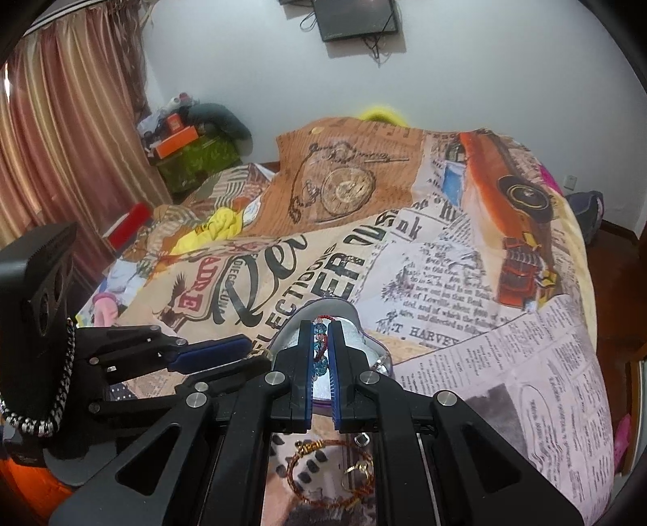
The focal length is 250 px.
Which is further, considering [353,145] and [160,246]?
[160,246]

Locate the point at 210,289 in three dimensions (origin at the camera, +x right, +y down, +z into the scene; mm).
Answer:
(-141, 30, 317)

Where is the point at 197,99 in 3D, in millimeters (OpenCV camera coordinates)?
(-886, -1267, 1415)

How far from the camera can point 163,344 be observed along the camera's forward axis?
131 mm

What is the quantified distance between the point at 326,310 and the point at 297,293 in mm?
61

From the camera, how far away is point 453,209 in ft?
1.163

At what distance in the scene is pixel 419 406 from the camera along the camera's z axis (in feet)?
0.217

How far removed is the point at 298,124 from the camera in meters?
1.366

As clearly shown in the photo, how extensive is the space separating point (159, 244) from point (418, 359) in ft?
2.951

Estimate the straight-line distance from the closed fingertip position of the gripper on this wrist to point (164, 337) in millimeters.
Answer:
103

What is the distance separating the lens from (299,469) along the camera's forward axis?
13.5 centimetres

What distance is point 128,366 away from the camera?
113 millimetres

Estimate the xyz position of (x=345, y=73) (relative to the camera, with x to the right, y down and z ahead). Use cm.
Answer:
(16.4, -103.4, 102.8)

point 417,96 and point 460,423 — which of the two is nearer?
point 460,423

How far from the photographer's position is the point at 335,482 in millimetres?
125

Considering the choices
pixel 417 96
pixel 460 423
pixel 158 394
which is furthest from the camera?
pixel 417 96

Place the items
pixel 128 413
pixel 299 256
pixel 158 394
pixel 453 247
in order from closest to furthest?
pixel 128 413
pixel 158 394
pixel 453 247
pixel 299 256

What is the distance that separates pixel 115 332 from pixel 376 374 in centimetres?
16.6

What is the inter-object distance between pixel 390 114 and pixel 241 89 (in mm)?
963

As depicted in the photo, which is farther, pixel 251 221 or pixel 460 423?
pixel 251 221

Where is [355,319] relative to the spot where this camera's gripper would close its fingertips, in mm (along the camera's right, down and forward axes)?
(33, 8, 78)

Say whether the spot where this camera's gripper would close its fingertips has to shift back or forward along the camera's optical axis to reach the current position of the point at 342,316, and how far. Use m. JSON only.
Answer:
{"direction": "forward", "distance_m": 0.089}

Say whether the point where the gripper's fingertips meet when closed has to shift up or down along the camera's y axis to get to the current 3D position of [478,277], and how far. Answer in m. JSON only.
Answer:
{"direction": "up", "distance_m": 0.026}

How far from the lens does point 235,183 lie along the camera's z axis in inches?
39.76

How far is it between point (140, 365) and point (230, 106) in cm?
180.6

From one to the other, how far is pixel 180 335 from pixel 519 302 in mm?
387

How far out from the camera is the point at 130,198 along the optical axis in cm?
140.2
